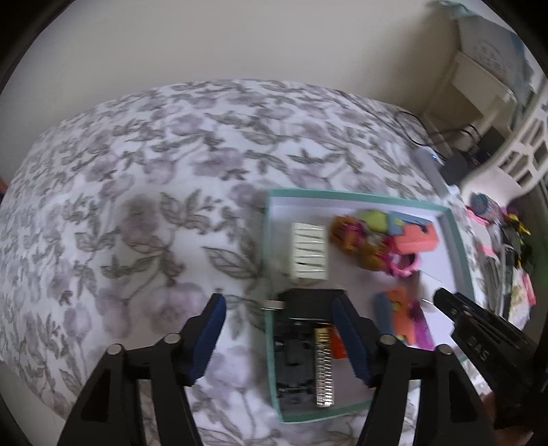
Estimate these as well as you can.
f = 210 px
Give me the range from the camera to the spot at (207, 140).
27.7 cm
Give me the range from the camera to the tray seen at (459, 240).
23.4 cm
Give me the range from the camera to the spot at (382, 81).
38.7 cm
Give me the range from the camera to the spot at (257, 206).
24.2 cm
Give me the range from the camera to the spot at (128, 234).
20.9 cm
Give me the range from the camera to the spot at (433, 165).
29.5 cm
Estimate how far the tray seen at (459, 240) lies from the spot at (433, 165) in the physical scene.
15.1 cm
